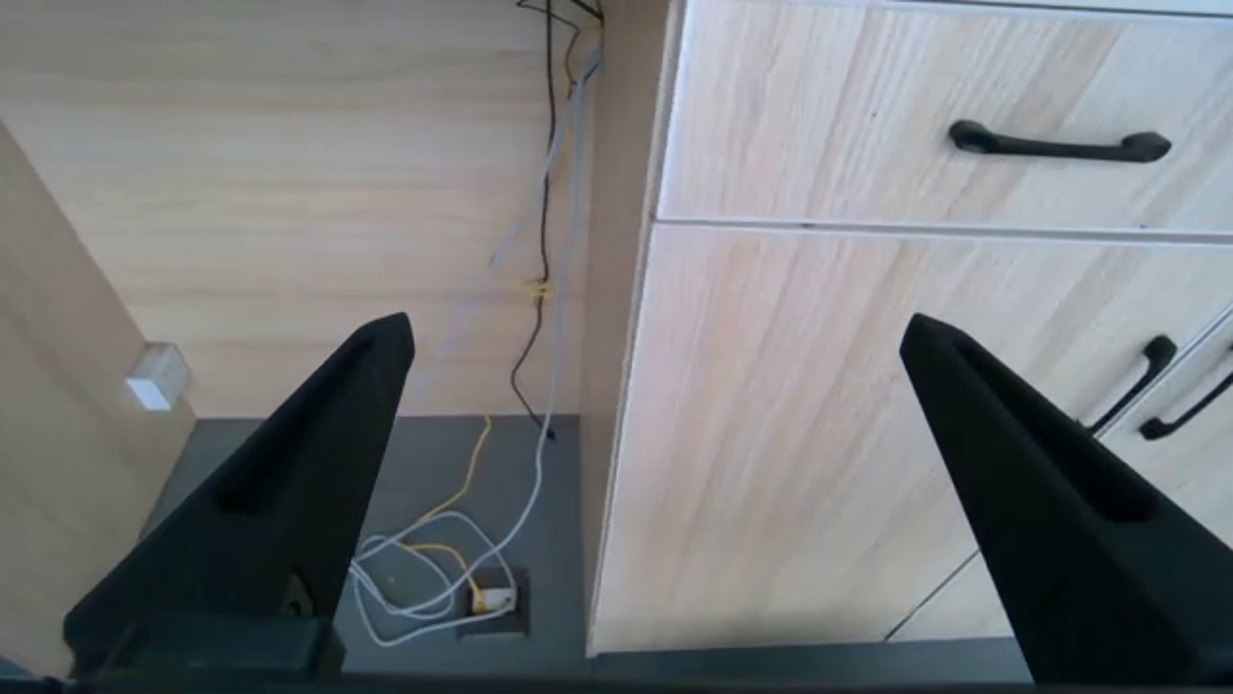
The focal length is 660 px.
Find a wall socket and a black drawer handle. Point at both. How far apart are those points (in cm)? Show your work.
Wall socket: pixel (155, 376), depth ≈ 107.1 cm
Black drawer handle: pixel (1060, 143), depth ≈ 34.5 cm
Difference across the image ≈ 97.3 cm
Depth difference = 107.1 - 34.5 = 72.6 cm
Distance = √(difference across the image² + depth difference²) = √(97.3² + 72.6²) = 121.4 cm
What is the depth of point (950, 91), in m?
0.323
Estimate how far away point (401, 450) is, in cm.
123.8
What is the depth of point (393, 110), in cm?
84.0
